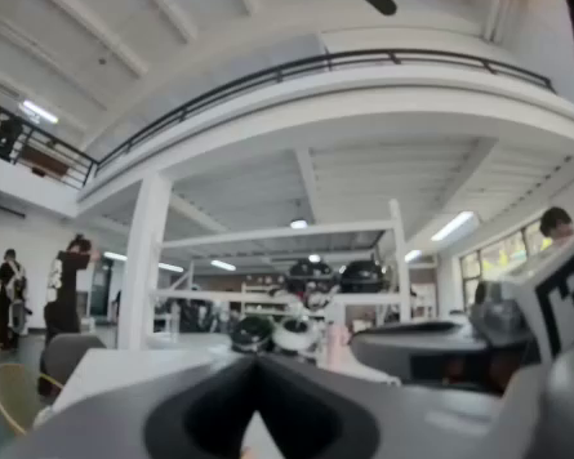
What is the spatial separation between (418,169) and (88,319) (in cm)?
661.1

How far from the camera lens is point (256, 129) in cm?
148.6

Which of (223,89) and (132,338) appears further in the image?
(223,89)

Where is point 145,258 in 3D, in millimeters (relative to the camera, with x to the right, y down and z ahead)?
(-1267, 230, 1439)

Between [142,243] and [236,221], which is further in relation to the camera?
[236,221]

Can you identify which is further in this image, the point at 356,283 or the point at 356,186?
the point at 356,186

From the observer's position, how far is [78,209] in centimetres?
224.0

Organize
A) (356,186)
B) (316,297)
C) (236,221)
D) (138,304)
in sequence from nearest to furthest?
(316,297)
(138,304)
(356,186)
(236,221)

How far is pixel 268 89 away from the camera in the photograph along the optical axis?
150.1 centimetres

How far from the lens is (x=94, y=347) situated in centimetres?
64.2

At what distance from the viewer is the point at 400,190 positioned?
2.609 metres

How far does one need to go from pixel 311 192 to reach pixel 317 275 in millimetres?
1401

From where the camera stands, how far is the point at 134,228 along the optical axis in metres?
1.510

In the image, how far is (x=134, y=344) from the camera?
1.144 m

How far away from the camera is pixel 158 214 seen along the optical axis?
1663 millimetres

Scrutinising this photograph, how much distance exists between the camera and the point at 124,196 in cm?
198.9

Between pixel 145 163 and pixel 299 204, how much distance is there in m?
2.181

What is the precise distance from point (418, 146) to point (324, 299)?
1.977m

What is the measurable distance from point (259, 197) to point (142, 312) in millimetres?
2116

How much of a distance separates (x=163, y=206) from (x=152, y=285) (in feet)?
2.666

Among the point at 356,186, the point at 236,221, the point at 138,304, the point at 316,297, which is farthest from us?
the point at 236,221

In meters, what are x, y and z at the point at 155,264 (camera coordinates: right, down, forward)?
(-1.218, 0.304, 1.520)

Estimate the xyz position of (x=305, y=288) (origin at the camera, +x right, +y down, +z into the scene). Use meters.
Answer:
(0.105, 0.320, 1.038)
